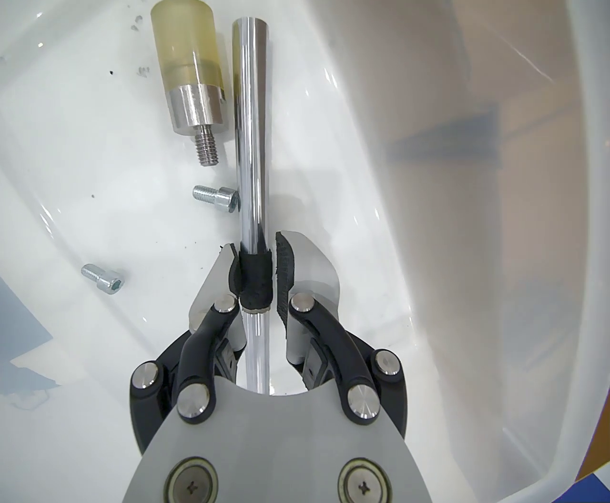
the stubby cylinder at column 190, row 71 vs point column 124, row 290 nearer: The stubby cylinder at column 190, row 71.
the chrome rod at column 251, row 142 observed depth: 10.0 centimetres.
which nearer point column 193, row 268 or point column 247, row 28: Point column 247, row 28.
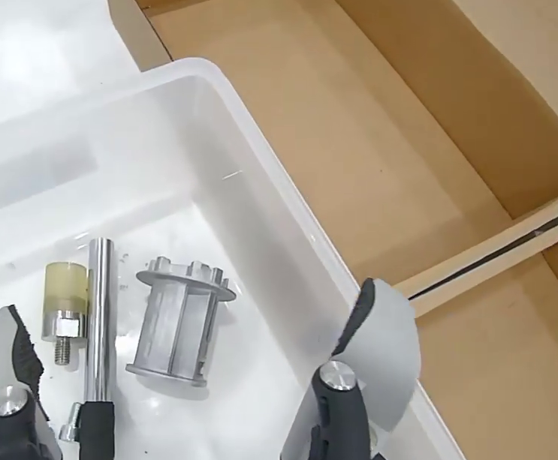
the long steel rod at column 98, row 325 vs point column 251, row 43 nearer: The long steel rod at column 98, row 325.
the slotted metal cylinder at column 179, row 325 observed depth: 19.2 centimetres.
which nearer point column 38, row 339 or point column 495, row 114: Point column 38, row 339.
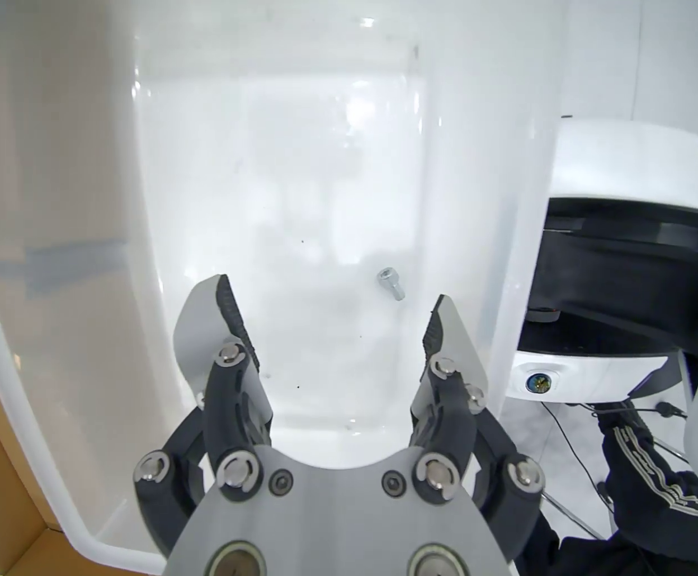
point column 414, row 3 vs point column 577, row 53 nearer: Point column 414, row 3.
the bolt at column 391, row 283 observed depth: 17.9 centimetres.
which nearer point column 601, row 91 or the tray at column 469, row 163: The tray at column 469, row 163.
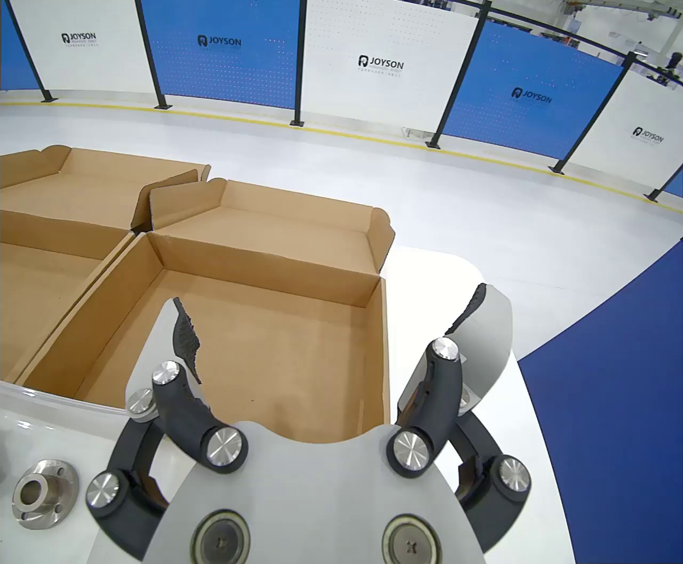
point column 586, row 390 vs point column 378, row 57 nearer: Point column 586, row 390.
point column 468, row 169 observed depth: 241.7 centimetres.
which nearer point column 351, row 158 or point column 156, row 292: Point column 156, row 292.
